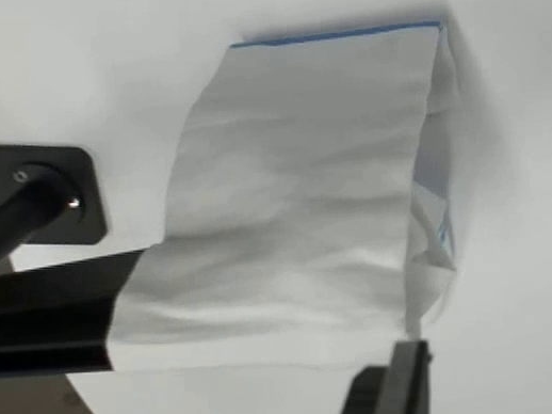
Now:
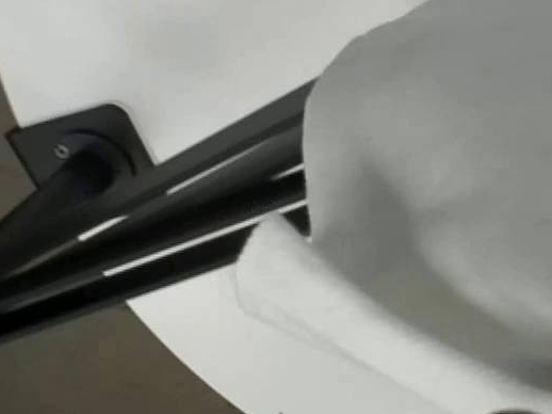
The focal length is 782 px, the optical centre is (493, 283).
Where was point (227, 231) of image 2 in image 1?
moved
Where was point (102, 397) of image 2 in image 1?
out of view
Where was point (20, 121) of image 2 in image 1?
out of view
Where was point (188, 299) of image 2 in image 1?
hidden
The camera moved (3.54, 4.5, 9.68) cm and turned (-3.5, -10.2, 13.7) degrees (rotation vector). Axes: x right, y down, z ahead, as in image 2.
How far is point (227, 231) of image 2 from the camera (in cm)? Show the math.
Same point in image 1: it moved, so can't triangulate
Depth ≈ 29.7 cm
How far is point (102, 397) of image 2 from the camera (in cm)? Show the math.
Same point in image 1: out of view, so can't triangulate
Depth ≈ 156.7 cm
